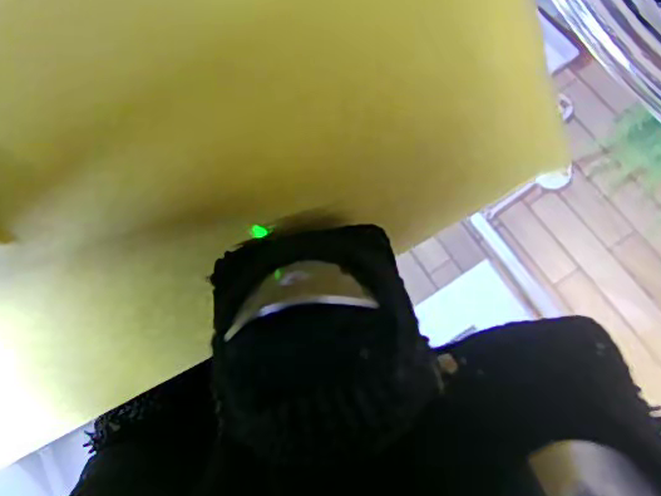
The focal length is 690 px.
Is the spot at (583, 8) or is the spot at (274, 127) the farther one from the camera?
A) the spot at (583, 8)
B) the spot at (274, 127)
=> A) the spot at (583, 8)
please estimate depth for the spot at (265, 84)
A) 49 mm
B) 120 mm
C) 77 mm
=> C) 77 mm
does the spot at (275, 113) sit further than 50 mm away from the lens
A) Yes
B) No
=> A) Yes
which is nearer, the spot at (568, 244) or the spot at (247, 60)
A) the spot at (568, 244)
B) the spot at (247, 60)
=> B) the spot at (247, 60)
If I'm looking through this camera, how far away is the spot at (642, 300)?
A) 1063 mm
B) 600 mm
C) 1881 mm
=> B) 600 mm
Compute the norm of the vector from the spot at (247, 60) to the spot at (275, 113). Measure in mm. Roughly is fine.
=> 8 mm.
Measure how far the spot at (568, 244) and the spot at (274, 127) are from each other.
A) 893 mm
B) 592 mm
C) 1348 mm
D) 392 mm
=> B) 592 mm
